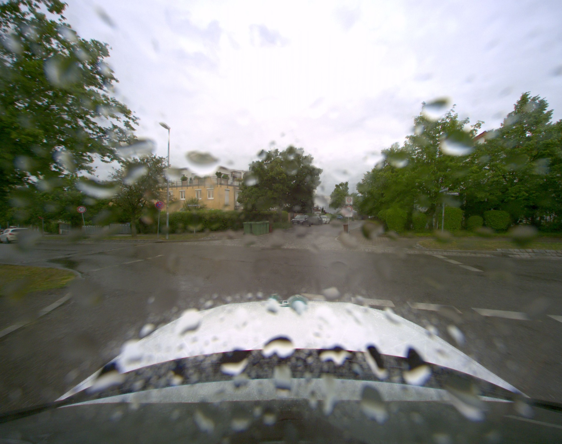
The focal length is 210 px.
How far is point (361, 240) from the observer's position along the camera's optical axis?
1470 cm

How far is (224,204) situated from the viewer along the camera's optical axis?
2818 centimetres

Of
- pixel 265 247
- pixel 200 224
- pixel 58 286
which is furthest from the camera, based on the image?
pixel 200 224

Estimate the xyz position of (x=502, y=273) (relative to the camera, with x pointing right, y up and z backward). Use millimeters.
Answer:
(6077, -1469, -5887)

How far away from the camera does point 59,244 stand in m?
18.1

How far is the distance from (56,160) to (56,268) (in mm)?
3797

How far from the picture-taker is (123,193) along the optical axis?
1624cm

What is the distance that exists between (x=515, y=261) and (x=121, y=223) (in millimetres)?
39122

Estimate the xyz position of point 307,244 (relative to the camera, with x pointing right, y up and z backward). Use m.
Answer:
(1.32, -1.38, -12.31)

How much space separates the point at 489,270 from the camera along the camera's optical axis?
6228 millimetres

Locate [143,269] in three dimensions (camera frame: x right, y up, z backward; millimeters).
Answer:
(-4591, -1573, -6830)

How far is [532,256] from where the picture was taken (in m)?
8.41

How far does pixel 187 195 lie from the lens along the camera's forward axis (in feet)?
98.8

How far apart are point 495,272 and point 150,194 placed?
1943 cm

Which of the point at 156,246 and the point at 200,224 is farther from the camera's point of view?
the point at 200,224

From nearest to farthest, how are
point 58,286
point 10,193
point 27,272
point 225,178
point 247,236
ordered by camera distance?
point 58,286 < point 10,193 < point 27,272 < point 247,236 < point 225,178

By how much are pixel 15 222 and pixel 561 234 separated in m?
53.1

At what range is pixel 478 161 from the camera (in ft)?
53.8

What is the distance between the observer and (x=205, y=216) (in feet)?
69.3

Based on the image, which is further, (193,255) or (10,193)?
(193,255)

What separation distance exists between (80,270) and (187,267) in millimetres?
3773

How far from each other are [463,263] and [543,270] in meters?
1.81

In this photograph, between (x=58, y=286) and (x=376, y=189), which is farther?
(x=376, y=189)
